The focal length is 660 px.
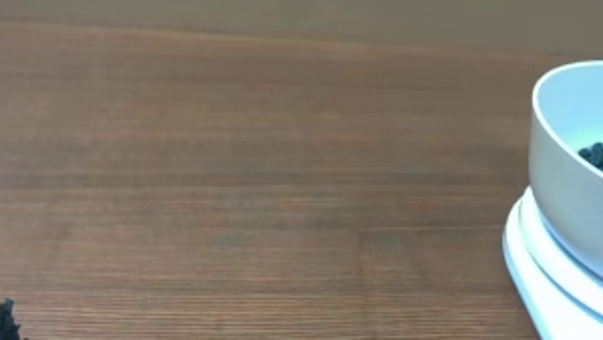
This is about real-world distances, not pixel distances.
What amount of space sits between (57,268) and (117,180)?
79 millimetres

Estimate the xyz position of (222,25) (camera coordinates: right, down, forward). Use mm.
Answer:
(-74, -136, 610)

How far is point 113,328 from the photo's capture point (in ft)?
1.037

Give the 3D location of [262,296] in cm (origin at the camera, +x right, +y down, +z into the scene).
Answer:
(-1.9, 6.4, 34.0)

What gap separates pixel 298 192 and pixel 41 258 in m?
0.151

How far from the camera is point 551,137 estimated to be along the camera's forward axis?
0.294 metres

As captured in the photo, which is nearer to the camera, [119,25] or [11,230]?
[11,230]

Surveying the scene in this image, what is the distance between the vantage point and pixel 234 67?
1.799 ft

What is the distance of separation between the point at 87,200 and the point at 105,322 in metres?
0.096

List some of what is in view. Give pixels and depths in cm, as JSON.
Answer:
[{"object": "scale", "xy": [593, 336], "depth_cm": 30.1}]

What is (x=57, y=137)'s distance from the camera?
44.0 cm

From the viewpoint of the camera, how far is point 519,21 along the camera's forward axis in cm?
62.3

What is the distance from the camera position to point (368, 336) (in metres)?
0.325

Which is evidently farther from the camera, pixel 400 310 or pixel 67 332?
pixel 400 310

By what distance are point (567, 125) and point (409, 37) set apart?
0.274 meters

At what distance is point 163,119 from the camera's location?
47.2 cm

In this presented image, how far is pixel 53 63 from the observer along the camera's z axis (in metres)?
0.526

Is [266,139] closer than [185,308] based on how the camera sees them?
No
